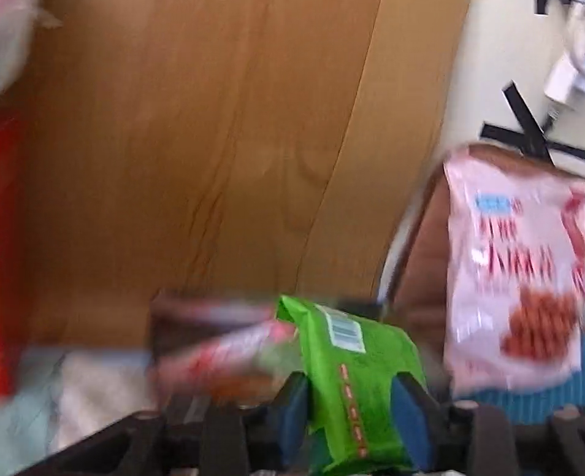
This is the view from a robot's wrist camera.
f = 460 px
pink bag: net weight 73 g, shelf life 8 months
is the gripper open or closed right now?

it's partly open, with its fingers closed around a packet.

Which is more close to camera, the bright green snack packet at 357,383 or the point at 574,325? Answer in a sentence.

The nearer to the camera, of the bright green snack packet at 357,383 and the point at 574,325, is the bright green snack packet at 357,383.

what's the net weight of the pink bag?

the pink bag's net weight is 73 g.

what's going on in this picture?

a gripper at the bottom of the view is around a bright green packet, with a big wooden panel, a pink bag and some blurry items behind it.

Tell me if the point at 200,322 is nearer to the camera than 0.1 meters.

no

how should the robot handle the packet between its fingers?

gently, so it doesn't get crushed

